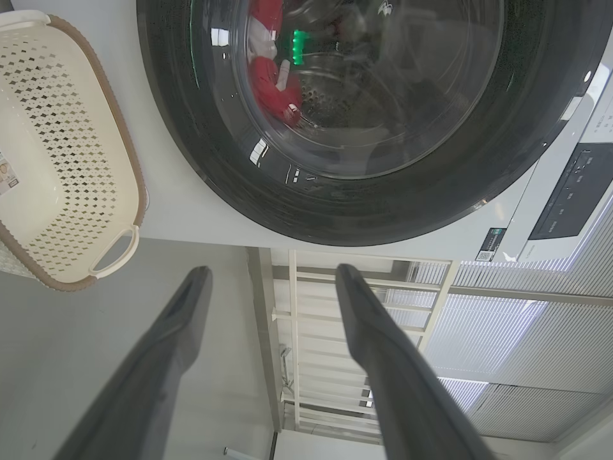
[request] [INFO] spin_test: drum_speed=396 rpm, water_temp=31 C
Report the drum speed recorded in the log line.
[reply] The recorded drum speed is 396 rpm.
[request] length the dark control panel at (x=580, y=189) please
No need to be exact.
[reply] Approximately 147 millimeters
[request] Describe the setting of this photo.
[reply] It looks like a laundry area or enclosed balcony, with a white railing and ribbed panels in the background.
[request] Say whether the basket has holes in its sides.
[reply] Yes, the basket's sides are covered in small holes.
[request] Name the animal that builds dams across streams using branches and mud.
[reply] The beaver builds dams using branches and mud.
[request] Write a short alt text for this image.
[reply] Gripper near a front-loading washing machine and basket
